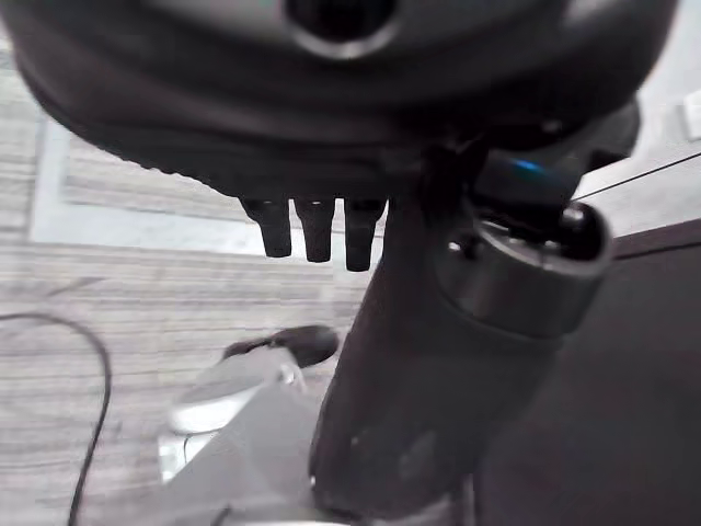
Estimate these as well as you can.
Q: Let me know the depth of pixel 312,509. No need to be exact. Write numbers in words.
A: fourteen centimetres
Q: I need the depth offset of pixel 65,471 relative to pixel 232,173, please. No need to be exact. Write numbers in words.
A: forty-two centimetres
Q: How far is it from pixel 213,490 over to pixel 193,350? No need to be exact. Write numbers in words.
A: forty-five centimetres
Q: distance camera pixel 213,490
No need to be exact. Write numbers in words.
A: seventeen centimetres
